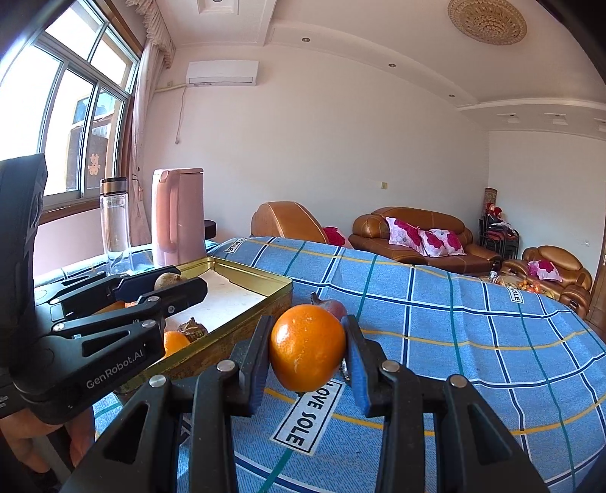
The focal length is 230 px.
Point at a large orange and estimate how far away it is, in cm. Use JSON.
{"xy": [308, 338], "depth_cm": 9.2}
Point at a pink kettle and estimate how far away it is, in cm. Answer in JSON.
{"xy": [177, 190], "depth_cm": 40.5}
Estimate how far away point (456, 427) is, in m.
0.042
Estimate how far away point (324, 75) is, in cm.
216.1
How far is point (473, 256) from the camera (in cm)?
251.8
